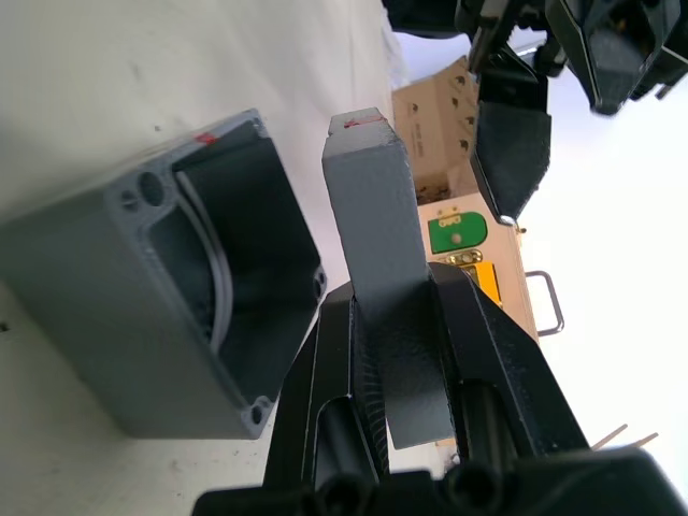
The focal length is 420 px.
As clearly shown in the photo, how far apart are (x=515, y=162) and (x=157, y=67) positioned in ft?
0.46

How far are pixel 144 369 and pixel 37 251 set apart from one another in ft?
0.12

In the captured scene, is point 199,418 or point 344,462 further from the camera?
point 199,418

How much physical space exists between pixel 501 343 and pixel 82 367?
0.10 metres

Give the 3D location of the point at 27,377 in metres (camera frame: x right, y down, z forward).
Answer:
(-0.075, 0.028, 0.097)

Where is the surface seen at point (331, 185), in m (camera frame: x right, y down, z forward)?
(-0.003, -0.013, 0.078)

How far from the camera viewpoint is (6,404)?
0.305ft

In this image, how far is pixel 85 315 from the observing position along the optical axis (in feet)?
0.33

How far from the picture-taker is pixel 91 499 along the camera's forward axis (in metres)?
0.11

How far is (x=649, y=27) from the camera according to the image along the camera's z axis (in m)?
0.13

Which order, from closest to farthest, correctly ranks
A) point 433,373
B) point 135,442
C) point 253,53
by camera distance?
point 433,373, point 135,442, point 253,53

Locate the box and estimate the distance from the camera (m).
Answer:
[182, 312], 0.098 m

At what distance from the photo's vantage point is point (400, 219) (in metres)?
0.08

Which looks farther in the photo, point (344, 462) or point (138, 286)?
point (138, 286)

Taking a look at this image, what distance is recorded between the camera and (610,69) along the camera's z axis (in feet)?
0.43

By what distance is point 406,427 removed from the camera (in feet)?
0.31

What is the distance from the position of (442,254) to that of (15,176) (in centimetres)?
47.1

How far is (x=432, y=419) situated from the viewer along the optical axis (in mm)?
95
